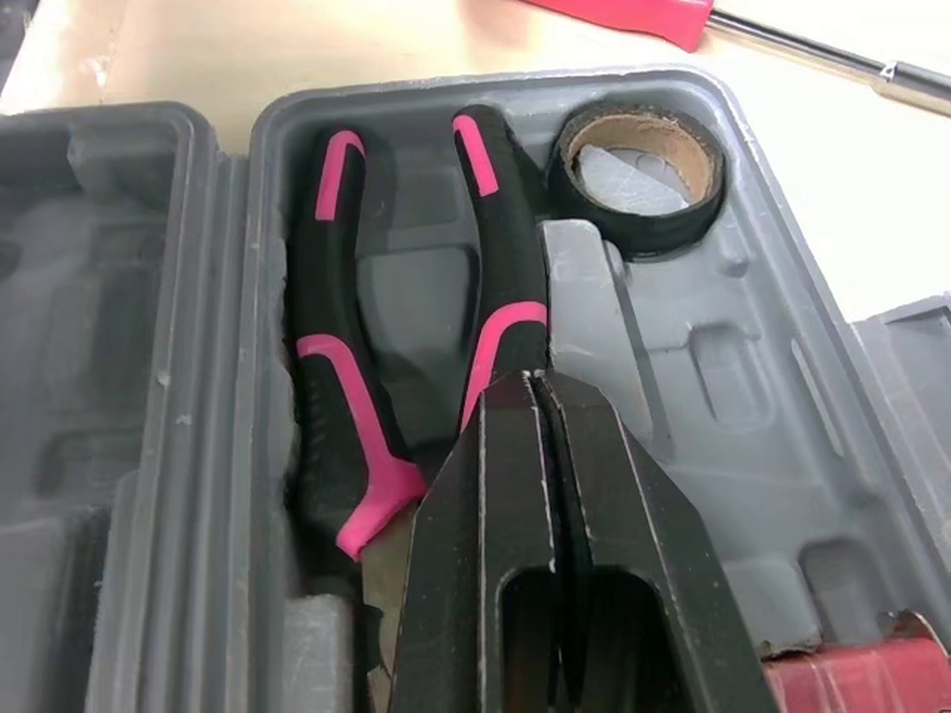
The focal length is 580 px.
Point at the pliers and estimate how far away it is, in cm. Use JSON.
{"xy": [358, 486], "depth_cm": 10.1}
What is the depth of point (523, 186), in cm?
12.8
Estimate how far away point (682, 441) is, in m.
0.110
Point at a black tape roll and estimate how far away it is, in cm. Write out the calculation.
Location: (669, 134)
Edge pixels: (550, 166), (722, 198)
Size in the image = sqrt((722 - 550)^2 + (198 - 166)^2) = 175 px
True size: about 3.9 cm
Depth = focal length * true size / size in the image = 580 * 3.9 / 175 = 12.9 cm
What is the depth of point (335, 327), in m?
0.116
